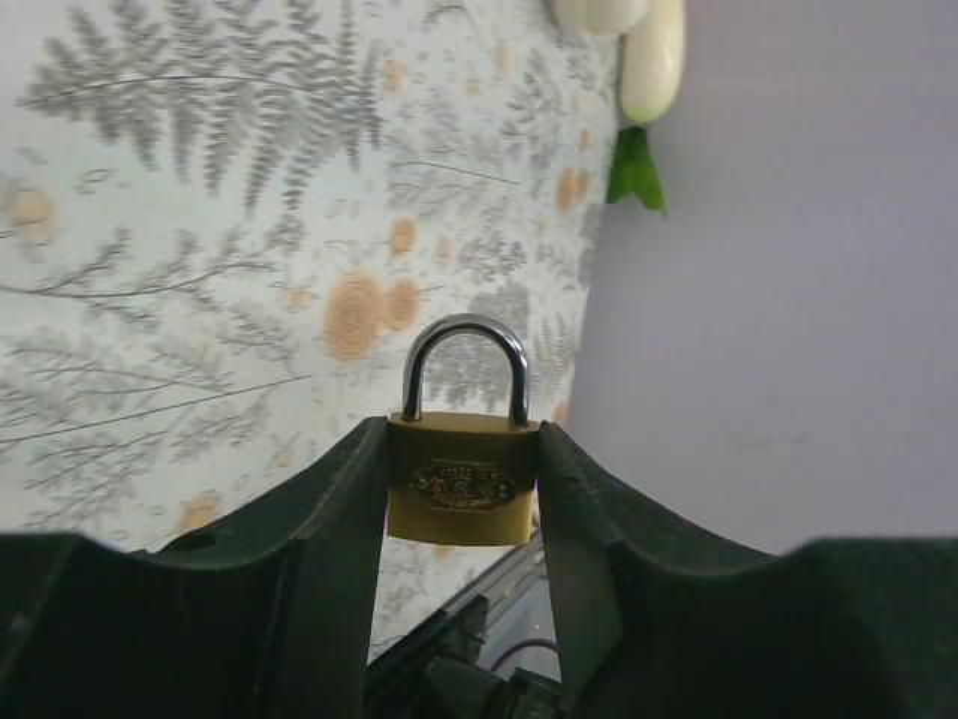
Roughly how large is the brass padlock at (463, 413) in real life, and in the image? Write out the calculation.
Real size ≈ 5.7 cm
Edges: (458, 543), (468, 314)
Apparent size = √((468 - 458)² + (543 - 314)²) = 229 px
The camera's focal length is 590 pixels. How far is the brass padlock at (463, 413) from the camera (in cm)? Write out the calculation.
Distance from the camera = focal length × real size / apparent size = 590 × 5.7 / 229 = 14.7 cm
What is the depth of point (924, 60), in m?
0.496
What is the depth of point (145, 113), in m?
0.191
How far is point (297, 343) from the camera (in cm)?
27.3
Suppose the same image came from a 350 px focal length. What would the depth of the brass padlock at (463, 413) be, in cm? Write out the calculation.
Distance from the camera = focal length × real size / apparent size = 350 × 5.7 / 229 = 8.7 cm
